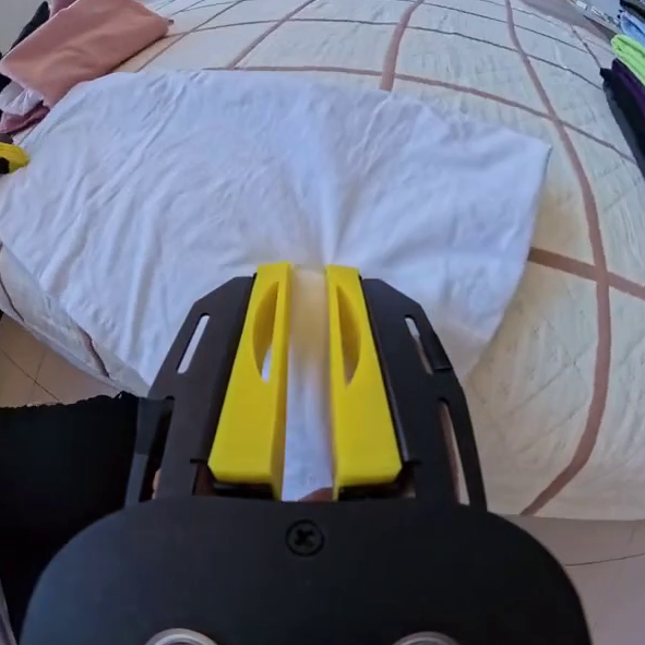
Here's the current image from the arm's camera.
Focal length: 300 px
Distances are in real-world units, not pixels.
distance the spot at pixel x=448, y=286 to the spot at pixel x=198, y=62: 16.0 inches
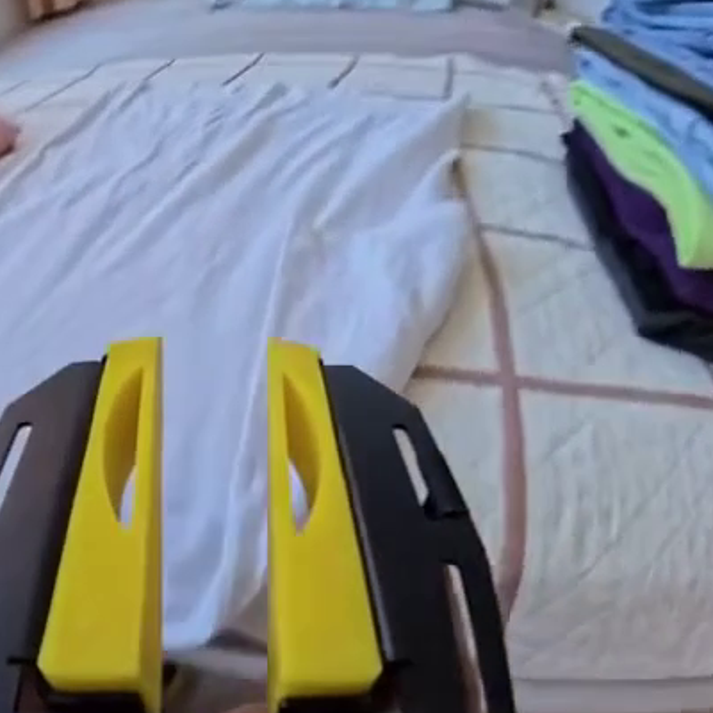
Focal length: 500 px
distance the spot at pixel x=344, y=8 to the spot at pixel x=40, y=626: 67.0 inches
